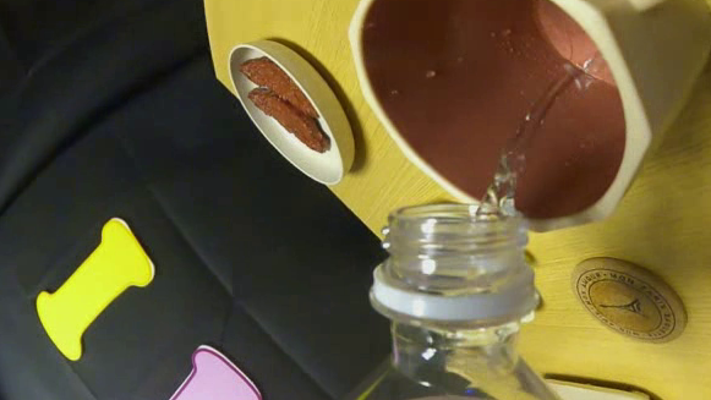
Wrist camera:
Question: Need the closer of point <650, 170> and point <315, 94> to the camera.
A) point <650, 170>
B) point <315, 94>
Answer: A

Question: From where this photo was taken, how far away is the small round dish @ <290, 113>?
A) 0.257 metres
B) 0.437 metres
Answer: B

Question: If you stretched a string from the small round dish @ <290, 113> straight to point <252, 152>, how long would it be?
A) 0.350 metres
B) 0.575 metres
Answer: A

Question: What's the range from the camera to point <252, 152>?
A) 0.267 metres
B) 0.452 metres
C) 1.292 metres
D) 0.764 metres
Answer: D

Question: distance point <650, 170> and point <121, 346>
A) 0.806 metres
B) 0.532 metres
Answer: A

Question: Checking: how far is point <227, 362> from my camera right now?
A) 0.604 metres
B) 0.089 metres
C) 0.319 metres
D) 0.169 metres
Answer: A

